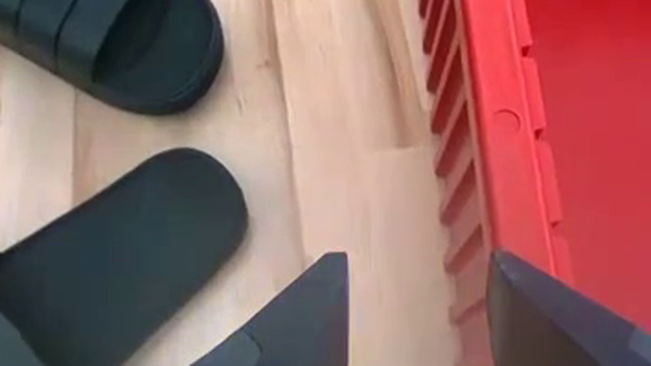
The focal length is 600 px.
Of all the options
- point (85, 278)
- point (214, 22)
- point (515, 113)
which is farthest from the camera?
point (214, 22)

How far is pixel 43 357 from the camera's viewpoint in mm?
313

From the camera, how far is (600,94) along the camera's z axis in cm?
40.6

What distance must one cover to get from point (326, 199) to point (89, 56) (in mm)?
168

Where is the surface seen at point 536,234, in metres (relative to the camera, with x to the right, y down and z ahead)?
(0.060, 0.014, 0.165)

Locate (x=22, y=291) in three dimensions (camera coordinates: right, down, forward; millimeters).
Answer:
(-162, 58, 336)

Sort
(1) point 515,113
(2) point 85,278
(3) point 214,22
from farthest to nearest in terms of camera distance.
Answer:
(3) point 214,22, (2) point 85,278, (1) point 515,113

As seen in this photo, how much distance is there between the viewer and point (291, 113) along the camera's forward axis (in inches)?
16.09

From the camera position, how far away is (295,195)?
0.39 metres

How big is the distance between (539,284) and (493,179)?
0.284ft

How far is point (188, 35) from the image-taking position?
0.40 meters

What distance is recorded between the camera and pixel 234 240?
363 mm

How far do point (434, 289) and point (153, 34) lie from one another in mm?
245

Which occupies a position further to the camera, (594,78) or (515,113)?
(594,78)

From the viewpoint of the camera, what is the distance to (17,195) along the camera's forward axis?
15.12 inches

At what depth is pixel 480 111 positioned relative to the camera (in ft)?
0.59

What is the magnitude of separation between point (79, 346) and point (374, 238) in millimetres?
177

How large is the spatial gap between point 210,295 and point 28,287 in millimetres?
97

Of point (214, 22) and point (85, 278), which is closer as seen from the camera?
point (85, 278)

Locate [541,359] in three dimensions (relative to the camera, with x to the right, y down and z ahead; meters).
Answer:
(0.029, 0.024, 0.080)

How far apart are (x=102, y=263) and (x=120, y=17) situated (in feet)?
0.53

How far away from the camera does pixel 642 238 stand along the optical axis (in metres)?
0.37
